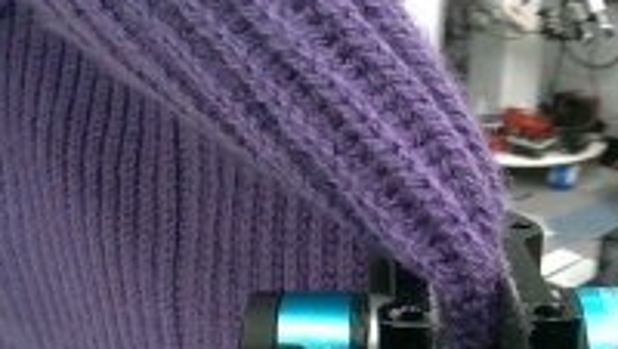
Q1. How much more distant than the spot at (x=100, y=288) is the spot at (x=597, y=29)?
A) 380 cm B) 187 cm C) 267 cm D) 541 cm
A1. C

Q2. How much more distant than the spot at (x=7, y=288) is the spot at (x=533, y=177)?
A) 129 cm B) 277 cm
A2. B

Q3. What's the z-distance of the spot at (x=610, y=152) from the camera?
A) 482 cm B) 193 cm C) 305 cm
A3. C

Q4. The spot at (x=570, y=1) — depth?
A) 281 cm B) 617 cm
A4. A

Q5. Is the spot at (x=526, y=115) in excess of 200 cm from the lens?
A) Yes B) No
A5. A

